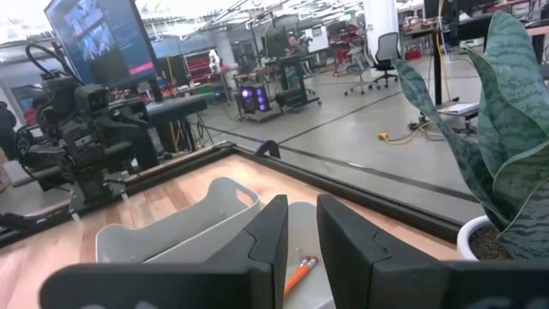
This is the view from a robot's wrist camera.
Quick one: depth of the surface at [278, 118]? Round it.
506 cm.
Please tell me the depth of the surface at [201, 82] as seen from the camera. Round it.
555 cm.
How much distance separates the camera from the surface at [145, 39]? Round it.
95 cm.
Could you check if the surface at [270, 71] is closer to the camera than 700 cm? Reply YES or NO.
YES.
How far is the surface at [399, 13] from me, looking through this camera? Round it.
553 cm.
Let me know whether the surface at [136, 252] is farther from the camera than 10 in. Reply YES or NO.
YES.
